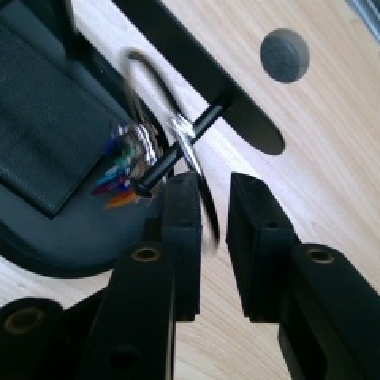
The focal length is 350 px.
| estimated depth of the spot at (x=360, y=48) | 33.6 centimeters |
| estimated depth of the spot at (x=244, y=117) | 11.5 centimeters |
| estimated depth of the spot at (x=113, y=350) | 4.8 centimeters |
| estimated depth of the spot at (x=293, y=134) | 32.3 centimeters |
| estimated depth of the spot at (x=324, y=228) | 33.3 centimeters |
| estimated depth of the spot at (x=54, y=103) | 27.4 centimeters |
